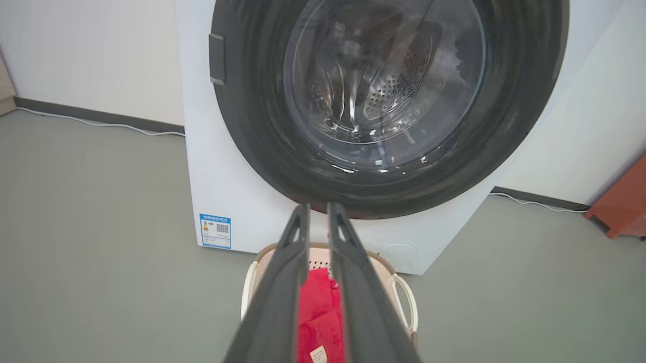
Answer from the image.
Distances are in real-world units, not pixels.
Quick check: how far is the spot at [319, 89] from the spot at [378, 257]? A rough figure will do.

14 inches

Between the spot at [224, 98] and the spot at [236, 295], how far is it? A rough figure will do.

16 inches

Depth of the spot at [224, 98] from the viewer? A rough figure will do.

14 inches

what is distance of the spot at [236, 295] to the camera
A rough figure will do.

21 inches

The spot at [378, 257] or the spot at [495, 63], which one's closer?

the spot at [495, 63]

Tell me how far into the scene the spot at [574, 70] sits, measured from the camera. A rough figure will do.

14 inches

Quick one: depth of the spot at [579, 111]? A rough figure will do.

31 inches

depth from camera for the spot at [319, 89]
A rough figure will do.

15 inches

